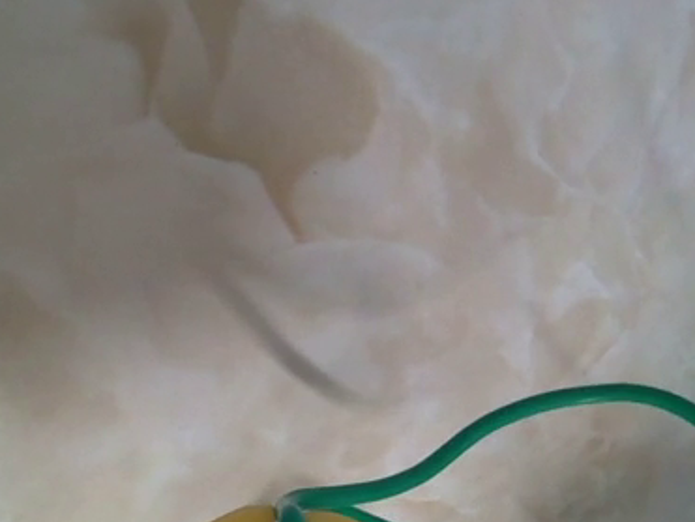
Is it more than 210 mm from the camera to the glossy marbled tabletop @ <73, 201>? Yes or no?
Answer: no
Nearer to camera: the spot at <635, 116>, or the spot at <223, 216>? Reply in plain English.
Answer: The spot at <223, 216> is the nearer one.
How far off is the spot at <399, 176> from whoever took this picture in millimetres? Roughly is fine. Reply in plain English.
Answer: Around 126 mm.
